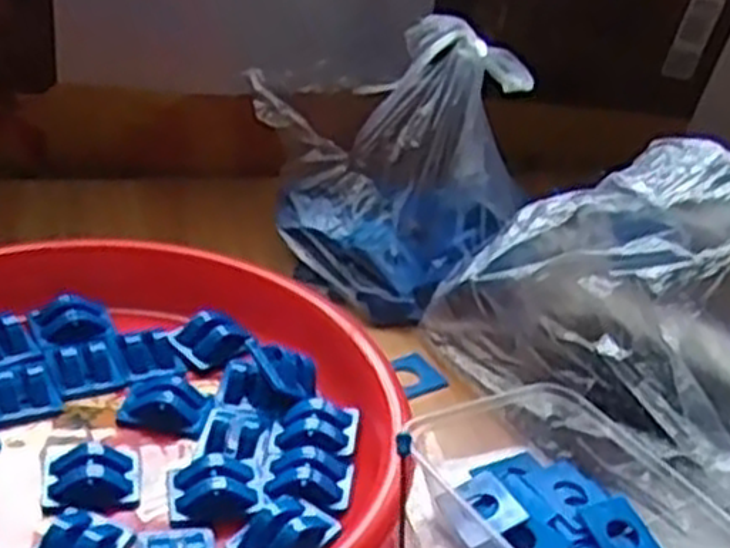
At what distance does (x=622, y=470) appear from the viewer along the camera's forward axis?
51.5cm

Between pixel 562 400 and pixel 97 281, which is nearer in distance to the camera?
pixel 562 400

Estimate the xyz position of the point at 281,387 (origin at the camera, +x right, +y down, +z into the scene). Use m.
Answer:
(-0.044, 0.060, 0.541)

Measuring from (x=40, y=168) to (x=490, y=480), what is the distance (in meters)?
0.450

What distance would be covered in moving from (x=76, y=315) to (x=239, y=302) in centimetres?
9.3

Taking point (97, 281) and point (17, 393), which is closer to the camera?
point (17, 393)

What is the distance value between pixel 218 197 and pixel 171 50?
0.498ft

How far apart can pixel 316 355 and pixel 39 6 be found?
349mm

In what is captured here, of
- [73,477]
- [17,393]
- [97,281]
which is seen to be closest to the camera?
[73,477]

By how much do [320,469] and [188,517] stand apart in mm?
66

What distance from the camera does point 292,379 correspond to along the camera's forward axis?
545 mm

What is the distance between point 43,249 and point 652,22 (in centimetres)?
49.7

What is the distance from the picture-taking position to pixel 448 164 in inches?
25.10

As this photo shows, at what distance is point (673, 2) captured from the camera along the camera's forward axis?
2.586 feet

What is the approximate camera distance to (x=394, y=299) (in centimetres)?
63.6

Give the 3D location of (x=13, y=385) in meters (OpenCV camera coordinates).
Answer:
(-0.181, 0.057, 0.530)

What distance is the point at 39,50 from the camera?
74.6cm

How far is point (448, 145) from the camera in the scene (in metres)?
0.634

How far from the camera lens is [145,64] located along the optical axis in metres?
0.827

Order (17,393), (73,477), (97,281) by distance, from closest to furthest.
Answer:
1. (73,477)
2. (17,393)
3. (97,281)

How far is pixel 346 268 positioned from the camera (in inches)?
25.44

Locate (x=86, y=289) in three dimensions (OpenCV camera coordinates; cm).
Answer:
(-16.3, 0.9, 59.9)
